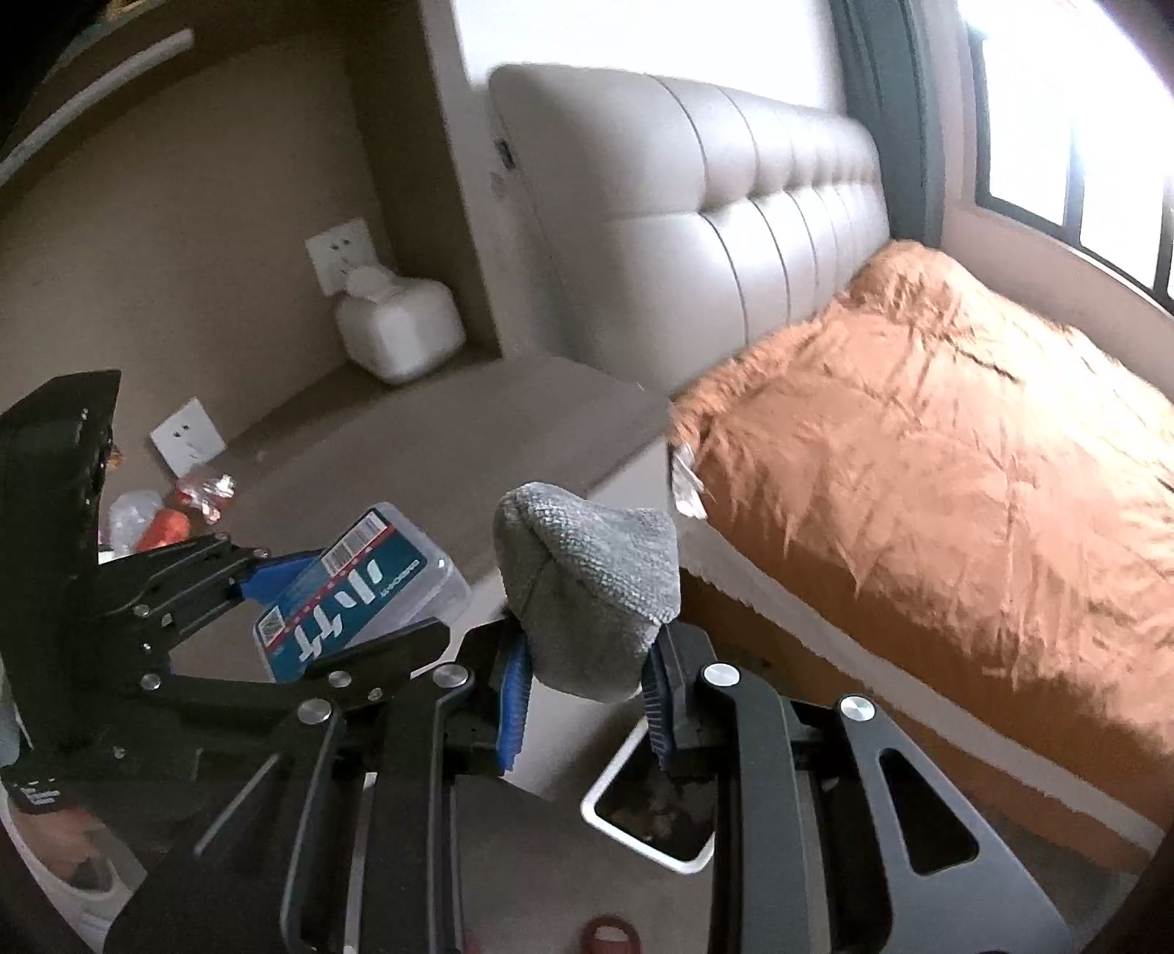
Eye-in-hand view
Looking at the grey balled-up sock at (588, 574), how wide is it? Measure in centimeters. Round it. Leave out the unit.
4
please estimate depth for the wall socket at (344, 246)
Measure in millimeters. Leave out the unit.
459
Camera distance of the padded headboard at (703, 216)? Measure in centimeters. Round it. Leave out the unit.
64
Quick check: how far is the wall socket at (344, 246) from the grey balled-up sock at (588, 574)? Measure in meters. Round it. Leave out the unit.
0.57
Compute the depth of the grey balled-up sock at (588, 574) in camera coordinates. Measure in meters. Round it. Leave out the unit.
0.09
